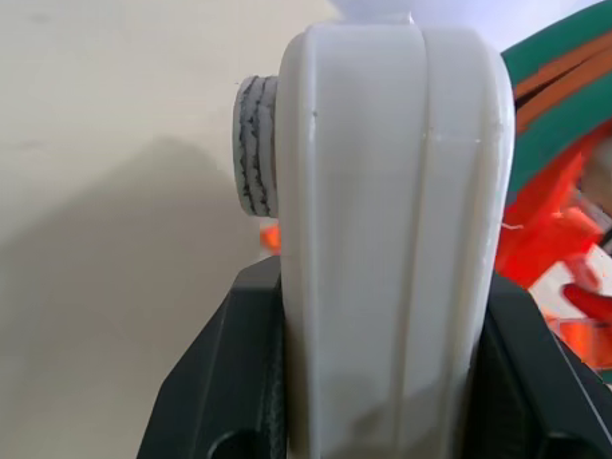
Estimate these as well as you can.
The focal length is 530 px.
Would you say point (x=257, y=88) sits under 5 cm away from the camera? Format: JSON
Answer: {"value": false}
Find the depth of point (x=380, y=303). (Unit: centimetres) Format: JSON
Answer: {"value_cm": 6.5}
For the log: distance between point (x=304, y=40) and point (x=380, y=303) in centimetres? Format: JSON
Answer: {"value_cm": 3.4}
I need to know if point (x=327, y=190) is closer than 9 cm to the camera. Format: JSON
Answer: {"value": true}
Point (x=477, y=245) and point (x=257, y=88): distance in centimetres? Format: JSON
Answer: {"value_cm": 3.9}
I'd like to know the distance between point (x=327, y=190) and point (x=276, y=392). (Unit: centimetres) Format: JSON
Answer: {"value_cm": 2.5}
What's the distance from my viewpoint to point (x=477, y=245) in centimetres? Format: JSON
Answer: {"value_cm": 6.3}
